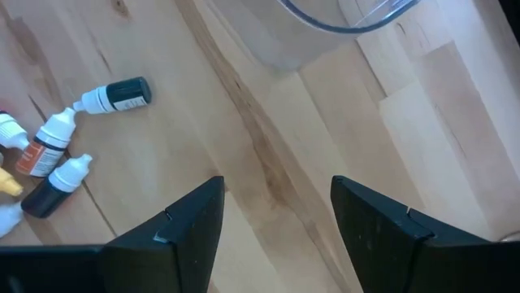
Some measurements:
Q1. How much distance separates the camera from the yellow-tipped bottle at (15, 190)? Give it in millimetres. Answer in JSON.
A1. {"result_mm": 165}

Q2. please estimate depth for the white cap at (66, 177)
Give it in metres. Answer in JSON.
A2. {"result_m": 0.172}

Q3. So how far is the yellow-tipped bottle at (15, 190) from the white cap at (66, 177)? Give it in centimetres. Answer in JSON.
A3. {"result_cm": 2.9}

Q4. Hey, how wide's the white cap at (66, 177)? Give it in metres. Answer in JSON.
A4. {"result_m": 0.015}

